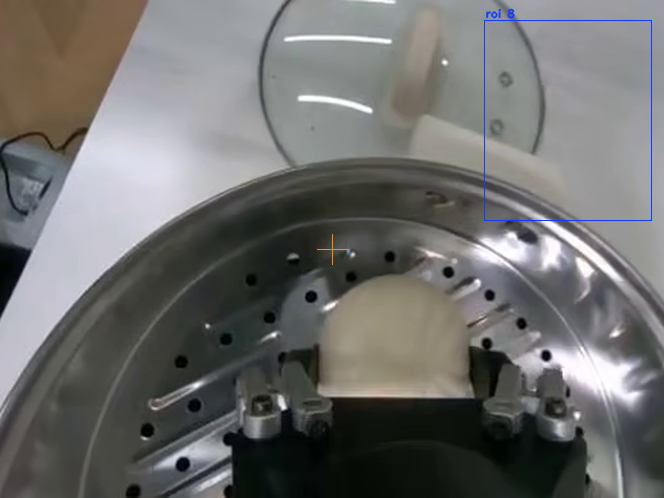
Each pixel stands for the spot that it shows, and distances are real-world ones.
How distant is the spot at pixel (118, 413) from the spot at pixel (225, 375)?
approximately 2.3 in
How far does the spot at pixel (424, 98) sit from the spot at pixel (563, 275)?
approximately 9.1 in
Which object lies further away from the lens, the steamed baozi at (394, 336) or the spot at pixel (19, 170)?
the spot at pixel (19, 170)
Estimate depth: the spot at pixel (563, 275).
approximately 8.3 in
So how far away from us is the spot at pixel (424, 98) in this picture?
approximately 15.2 in
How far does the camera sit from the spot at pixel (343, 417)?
approximately 6.1 in
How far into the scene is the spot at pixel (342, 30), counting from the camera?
approximately 17.3 in
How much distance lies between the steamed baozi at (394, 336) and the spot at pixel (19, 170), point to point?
approximately 39.3 in
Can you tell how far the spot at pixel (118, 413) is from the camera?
approximately 9.7 in
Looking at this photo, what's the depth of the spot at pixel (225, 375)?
approximately 9.9 in
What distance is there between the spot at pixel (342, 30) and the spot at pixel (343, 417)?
approximately 15.5 in
